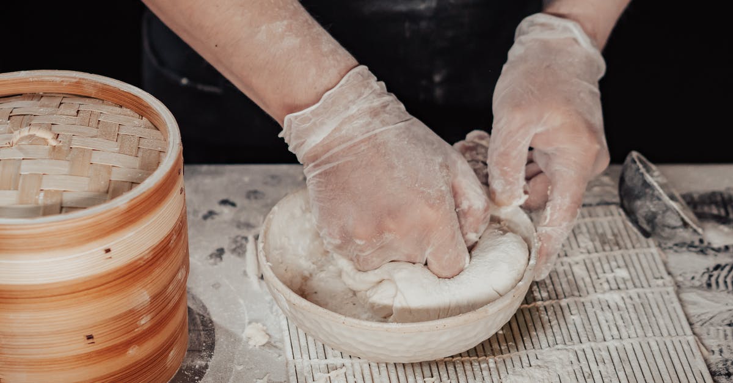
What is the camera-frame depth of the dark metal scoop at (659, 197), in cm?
85.6
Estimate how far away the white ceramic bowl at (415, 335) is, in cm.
72.1
